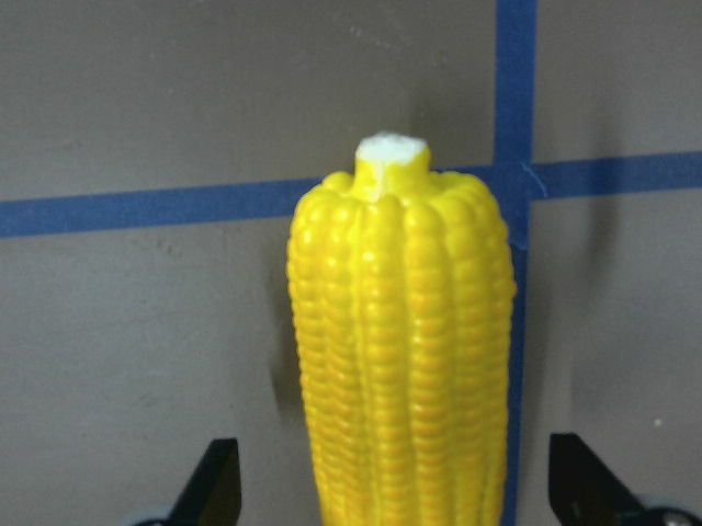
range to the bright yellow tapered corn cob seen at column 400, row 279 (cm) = 9
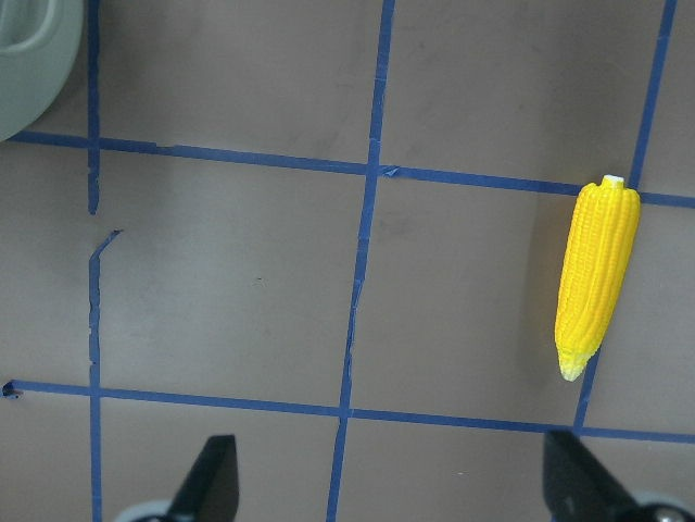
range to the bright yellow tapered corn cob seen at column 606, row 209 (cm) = 41
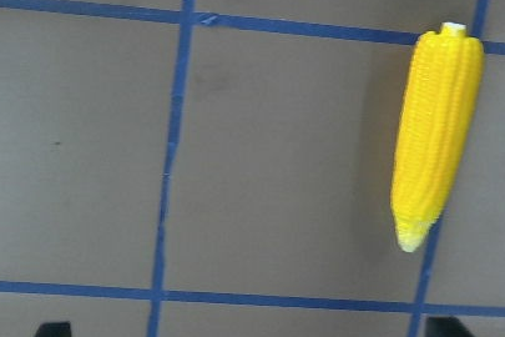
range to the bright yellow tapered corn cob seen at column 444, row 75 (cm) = 43
